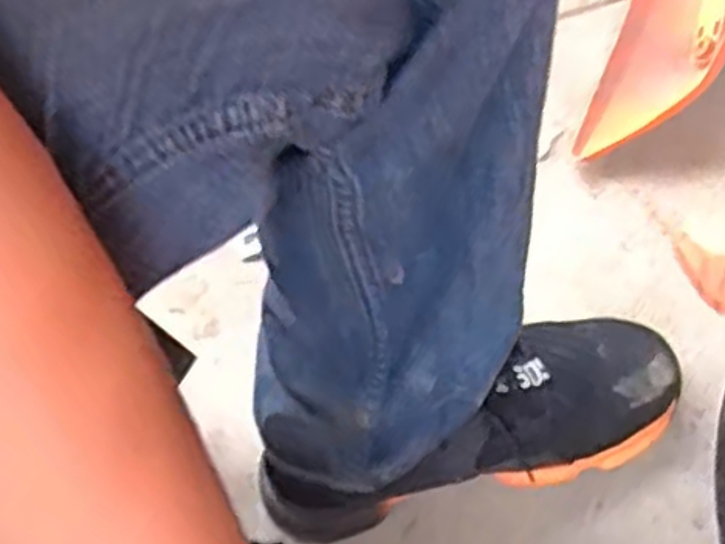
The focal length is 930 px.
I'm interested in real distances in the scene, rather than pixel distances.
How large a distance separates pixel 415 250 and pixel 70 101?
6.51 inches

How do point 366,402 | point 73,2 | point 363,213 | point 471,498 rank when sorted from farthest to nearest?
point 471,498 → point 366,402 → point 363,213 → point 73,2

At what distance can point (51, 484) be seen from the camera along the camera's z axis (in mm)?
283

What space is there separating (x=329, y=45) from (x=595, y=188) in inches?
19.02

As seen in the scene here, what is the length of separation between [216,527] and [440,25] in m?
0.173

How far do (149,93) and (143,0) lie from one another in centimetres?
2.8

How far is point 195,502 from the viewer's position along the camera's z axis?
1.012 ft

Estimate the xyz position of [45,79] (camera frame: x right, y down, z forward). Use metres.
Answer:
(-0.083, -0.052, 0.269)

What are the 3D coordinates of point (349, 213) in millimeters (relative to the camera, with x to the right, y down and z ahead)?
(-4, -22, 345)

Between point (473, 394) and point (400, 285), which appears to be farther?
point (473, 394)

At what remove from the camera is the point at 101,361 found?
10.95 inches

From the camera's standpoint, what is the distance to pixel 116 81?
265 mm

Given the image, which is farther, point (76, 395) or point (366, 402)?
point (366, 402)

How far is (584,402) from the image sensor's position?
1.842 ft

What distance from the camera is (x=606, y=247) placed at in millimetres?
677

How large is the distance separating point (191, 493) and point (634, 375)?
33.8 cm

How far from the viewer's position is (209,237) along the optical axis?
0.317 metres

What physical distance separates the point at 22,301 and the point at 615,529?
433 mm

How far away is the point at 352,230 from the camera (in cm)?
35.5

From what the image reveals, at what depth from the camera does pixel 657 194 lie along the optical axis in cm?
69.9

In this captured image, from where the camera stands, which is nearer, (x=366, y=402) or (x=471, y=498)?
(x=366, y=402)

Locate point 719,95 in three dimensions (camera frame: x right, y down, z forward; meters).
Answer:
(0.305, -0.151, 0.754)

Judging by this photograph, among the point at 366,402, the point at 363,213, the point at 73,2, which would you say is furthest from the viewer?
the point at 366,402
